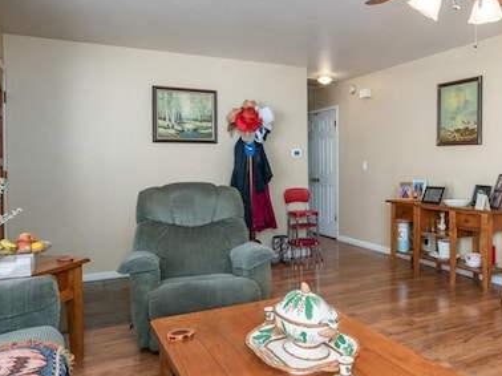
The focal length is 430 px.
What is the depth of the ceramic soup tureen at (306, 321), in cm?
136.6
